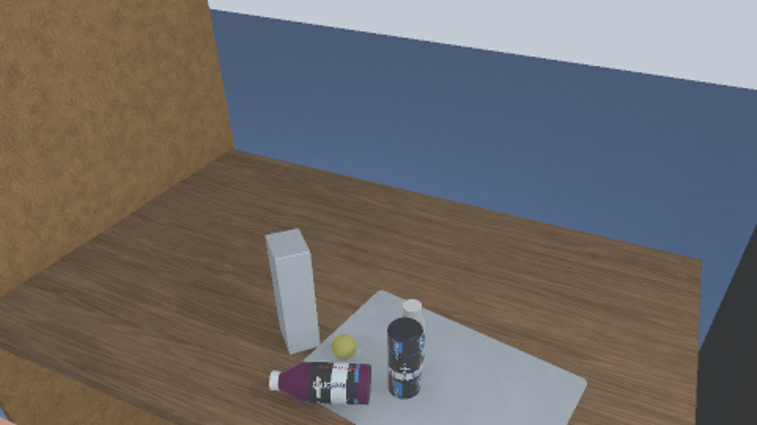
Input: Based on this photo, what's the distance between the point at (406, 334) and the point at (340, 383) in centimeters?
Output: 12.9 cm
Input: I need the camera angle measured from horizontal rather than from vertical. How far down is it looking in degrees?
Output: 32°
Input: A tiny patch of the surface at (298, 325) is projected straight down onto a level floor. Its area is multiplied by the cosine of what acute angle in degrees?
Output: 90°
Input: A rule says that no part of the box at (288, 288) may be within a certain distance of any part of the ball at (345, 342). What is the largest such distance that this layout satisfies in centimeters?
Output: 2.8 cm
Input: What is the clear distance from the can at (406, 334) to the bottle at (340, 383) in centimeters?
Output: 2.7 cm
